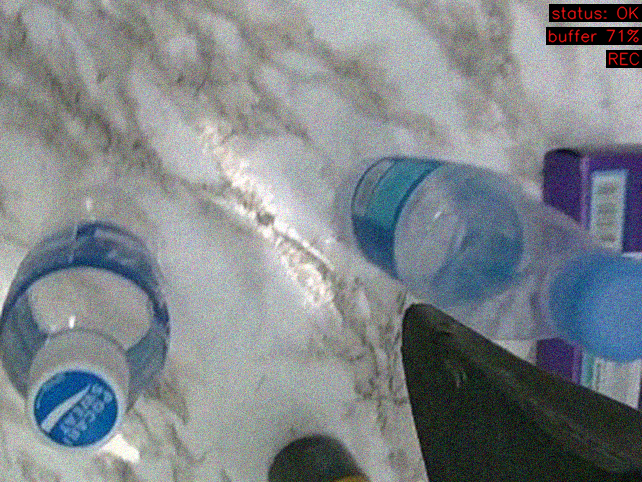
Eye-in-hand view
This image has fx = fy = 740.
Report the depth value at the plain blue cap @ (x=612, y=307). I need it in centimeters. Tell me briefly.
That's 22 cm.

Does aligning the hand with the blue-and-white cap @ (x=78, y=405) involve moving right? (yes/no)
No.

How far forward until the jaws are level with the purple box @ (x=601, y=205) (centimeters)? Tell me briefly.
Around 19 cm forward.

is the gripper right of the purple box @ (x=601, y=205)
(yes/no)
No.

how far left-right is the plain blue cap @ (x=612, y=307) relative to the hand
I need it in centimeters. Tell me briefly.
13 cm right, roughly.

